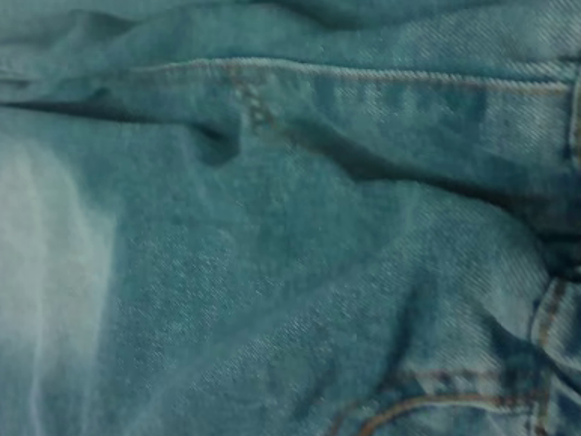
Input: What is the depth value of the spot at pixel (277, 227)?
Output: Looks like 11.9 inches.
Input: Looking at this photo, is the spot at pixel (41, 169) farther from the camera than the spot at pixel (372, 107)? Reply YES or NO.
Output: YES
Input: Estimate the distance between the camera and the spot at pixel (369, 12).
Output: I'd estimate 11.3 inches.
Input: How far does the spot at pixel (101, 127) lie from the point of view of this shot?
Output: About 15.2 inches from the camera.
